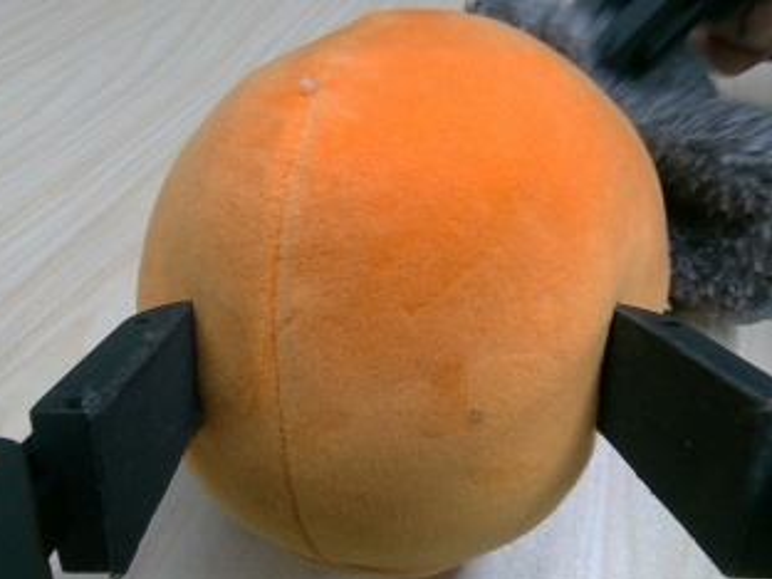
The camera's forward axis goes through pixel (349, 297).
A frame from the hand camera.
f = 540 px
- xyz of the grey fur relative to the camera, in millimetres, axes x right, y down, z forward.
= 118, -30, 152
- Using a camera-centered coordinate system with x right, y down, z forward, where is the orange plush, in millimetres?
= 8, -8, 78
